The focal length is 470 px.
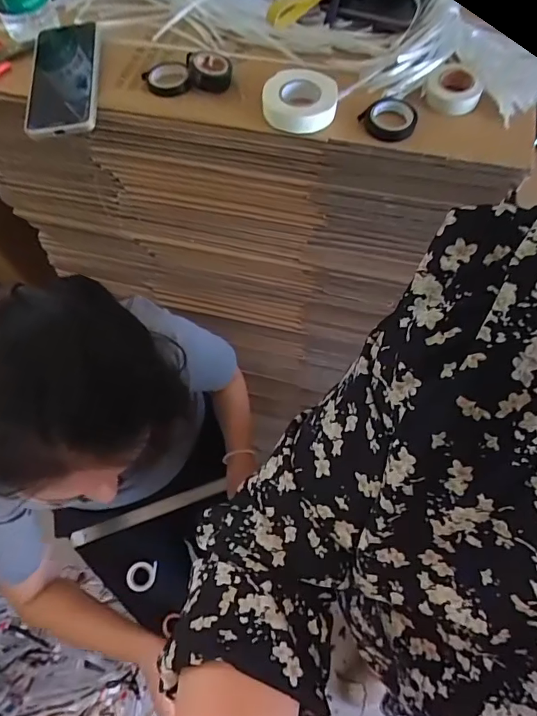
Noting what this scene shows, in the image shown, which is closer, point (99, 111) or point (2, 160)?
point (99, 111)

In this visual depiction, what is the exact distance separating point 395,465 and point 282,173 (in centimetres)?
40.4

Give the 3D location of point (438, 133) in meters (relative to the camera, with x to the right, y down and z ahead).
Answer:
(0.171, -0.226, 0.470)

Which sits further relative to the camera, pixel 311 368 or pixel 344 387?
pixel 311 368

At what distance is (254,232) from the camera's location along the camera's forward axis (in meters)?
0.639

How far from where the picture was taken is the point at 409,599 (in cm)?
27.6

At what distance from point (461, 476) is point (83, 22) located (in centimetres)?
64.1

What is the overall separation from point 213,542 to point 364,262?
0.425 metres

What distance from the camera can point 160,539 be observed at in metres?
0.924

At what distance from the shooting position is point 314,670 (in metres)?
0.276

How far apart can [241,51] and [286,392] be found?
74.7cm

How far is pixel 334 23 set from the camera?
1.782 ft

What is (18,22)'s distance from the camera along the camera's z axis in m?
0.559

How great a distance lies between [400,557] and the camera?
26.5 cm

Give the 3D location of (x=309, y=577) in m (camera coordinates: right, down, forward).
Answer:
(0.026, 0.138, 0.295)

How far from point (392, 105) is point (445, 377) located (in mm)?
384

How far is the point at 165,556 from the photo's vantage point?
3.039 feet

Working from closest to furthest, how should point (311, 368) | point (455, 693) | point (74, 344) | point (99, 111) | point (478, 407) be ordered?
point (478, 407), point (455, 693), point (74, 344), point (99, 111), point (311, 368)

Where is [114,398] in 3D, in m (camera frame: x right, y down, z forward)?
(-0.132, 0.034, 0.399)

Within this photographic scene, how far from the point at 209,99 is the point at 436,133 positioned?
0.789 feet

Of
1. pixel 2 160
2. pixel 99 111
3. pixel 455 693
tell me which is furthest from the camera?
pixel 2 160

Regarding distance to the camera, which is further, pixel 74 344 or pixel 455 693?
pixel 74 344

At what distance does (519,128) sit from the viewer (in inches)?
18.35
